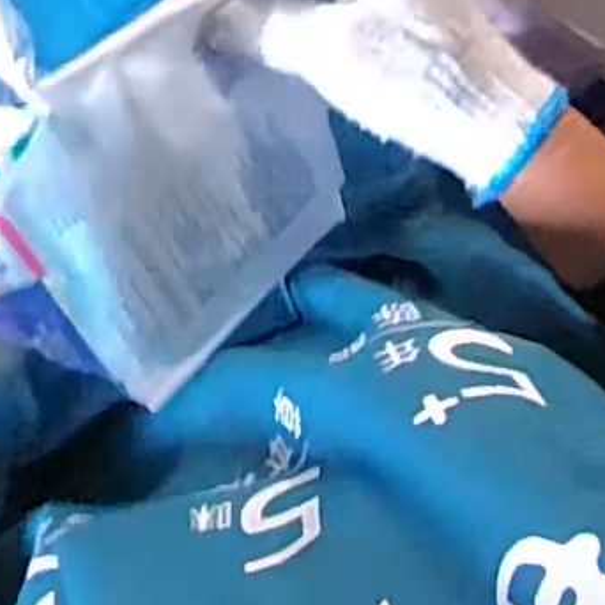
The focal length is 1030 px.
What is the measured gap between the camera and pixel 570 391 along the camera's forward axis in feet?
1.085

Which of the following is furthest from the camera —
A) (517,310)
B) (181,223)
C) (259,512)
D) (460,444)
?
(517,310)

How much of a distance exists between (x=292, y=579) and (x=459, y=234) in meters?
0.214

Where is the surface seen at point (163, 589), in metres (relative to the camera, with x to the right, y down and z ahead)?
(-0.045, 0.094, 0.342)

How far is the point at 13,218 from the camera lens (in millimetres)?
380

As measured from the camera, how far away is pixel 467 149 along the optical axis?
40.0cm

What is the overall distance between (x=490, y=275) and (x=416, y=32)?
13.4 cm

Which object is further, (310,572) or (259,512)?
(259,512)

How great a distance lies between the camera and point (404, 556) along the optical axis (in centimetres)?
31.1

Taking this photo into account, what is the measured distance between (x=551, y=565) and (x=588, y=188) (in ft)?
0.599

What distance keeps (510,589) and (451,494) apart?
1.75 inches

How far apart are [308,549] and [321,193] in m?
0.177

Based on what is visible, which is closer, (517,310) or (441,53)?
(441,53)

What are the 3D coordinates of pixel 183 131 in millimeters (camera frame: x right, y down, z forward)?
(-45, -65, 400)

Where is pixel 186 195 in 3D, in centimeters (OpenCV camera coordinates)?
(-4.5, -4.2, 40.7)

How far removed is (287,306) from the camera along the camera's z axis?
0.460m

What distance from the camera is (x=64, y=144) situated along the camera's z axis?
37.7cm

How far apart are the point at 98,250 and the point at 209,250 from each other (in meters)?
0.048

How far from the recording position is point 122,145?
0.383m

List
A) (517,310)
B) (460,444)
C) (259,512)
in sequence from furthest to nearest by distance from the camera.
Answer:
(517,310) → (259,512) → (460,444)

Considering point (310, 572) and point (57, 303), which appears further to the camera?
point (57, 303)

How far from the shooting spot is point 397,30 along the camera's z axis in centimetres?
37.4

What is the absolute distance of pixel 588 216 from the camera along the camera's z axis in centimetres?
39.7
